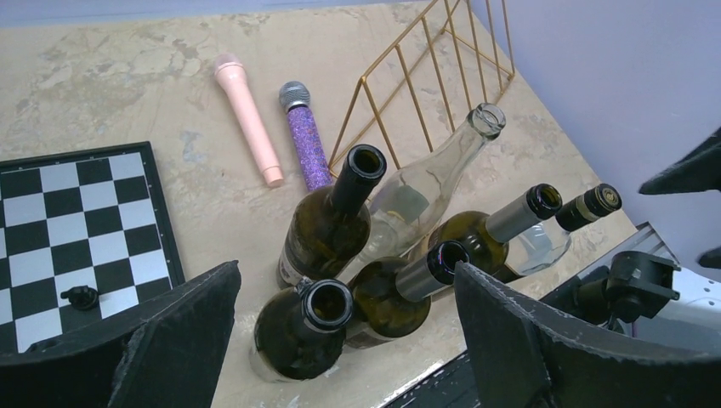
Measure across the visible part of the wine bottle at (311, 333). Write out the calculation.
Physical span ≈ 6.8 cm
Edge pixels: (258, 318), (343, 342)
Span in the image = √((343 - 258)² + (342 - 318)²) = 88 px
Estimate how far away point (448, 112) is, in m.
0.676
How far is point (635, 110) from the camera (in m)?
0.715
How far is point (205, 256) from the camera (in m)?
0.471
